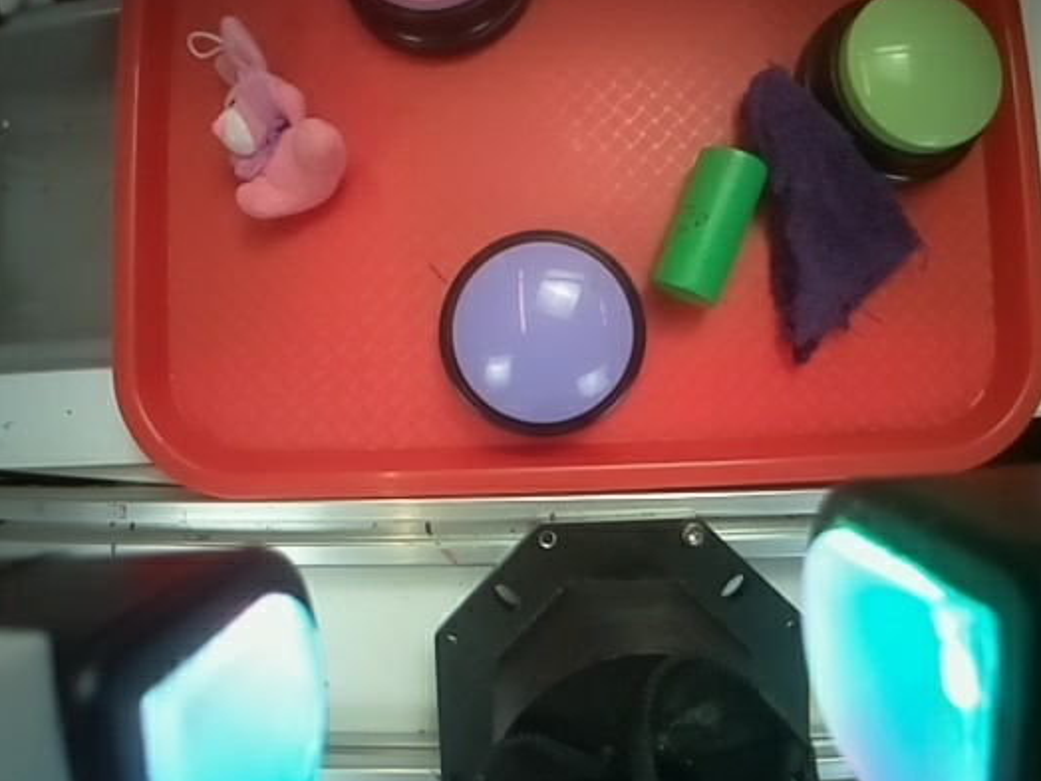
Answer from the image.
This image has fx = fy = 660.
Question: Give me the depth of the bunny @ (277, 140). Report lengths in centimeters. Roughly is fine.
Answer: 26 centimeters

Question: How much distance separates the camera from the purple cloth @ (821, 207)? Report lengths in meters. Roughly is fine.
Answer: 0.27 meters

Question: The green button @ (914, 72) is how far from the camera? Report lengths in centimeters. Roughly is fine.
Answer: 26 centimeters

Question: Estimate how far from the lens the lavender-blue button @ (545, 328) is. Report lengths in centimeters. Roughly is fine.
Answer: 25 centimeters

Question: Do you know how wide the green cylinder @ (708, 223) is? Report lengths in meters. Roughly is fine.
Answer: 0.03 meters

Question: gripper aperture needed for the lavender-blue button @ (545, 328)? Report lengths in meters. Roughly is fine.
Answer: 0.08 meters

